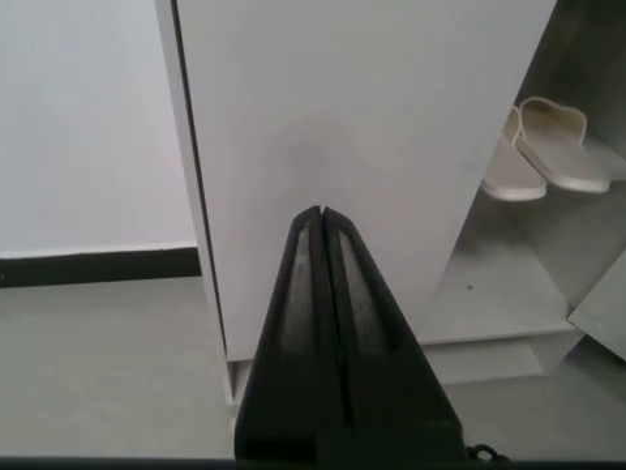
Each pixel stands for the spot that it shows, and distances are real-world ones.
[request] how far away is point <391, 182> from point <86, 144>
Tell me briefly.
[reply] I get 42.8 centimeters.
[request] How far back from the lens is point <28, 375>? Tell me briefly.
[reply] About 59.4 centimeters from the camera.
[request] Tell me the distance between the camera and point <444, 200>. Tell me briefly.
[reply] Its depth is about 35.9 centimeters.
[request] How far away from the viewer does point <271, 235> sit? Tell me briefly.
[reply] Point <271, 235> sits about 35.1 centimeters away.
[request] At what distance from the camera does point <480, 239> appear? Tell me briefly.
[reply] Around 66.6 centimeters.
